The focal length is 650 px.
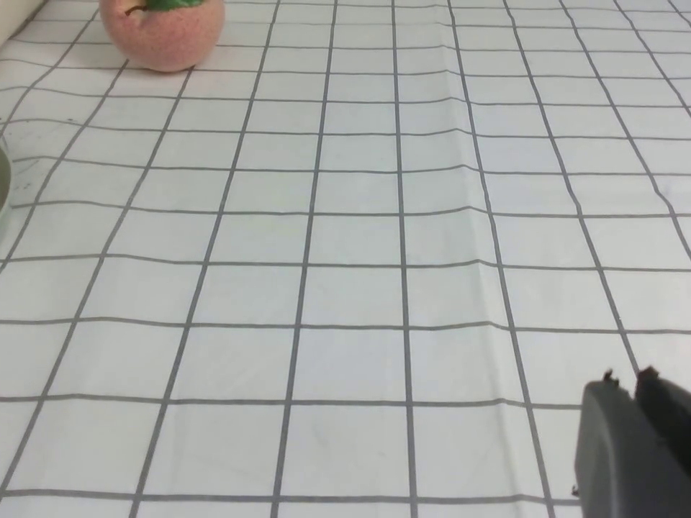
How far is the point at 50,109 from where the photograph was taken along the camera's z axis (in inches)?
16.28

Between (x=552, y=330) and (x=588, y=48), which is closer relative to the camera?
(x=552, y=330)

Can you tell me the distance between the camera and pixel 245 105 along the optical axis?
0.42m

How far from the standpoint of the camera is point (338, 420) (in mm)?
246

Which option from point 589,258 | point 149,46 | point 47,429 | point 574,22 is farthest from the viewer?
point 574,22

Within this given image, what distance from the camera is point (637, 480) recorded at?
0.264 feet

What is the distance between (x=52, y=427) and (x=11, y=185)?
0.14 metres

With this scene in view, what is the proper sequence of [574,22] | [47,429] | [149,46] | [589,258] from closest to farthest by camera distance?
[47,429] → [589,258] → [149,46] → [574,22]

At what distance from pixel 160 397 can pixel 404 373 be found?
96 mm

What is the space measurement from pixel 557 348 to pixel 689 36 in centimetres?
34.8

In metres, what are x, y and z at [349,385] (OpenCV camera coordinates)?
(0.002, 0.050, 0.257)

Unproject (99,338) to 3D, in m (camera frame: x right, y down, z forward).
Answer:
(-0.103, 0.033, 0.278)

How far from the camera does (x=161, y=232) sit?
329 millimetres

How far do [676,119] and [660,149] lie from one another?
0.132ft

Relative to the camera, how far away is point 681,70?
0.45 m

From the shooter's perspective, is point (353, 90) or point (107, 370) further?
point (353, 90)

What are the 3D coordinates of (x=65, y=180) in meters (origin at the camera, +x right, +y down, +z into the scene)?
(-0.151, -0.042, 0.360)

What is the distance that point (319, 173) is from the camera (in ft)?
1.20

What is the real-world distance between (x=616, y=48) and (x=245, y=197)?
1.009 feet

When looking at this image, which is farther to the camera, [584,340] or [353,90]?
[353,90]

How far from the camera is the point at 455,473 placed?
0.23 m

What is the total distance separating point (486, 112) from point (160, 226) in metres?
0.21

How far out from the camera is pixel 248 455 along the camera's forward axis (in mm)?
236
